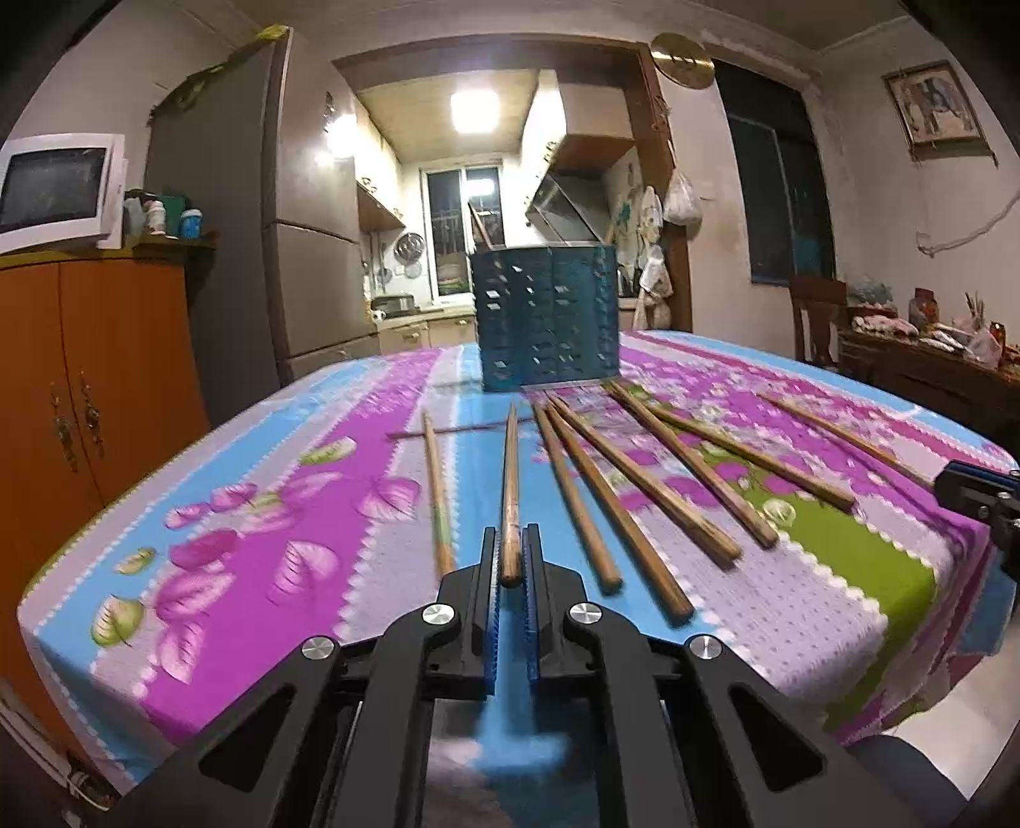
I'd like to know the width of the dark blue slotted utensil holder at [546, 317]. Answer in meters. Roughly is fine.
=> Around 0.14 meters
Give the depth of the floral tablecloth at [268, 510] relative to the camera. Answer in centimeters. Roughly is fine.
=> Around 19 centimeters
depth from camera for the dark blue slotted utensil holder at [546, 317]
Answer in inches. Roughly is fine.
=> Around 14 inches
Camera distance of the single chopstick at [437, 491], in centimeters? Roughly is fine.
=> Around 20 centimeters
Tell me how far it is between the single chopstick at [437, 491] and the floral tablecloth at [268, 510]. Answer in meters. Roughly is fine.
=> Around 0.10 meters
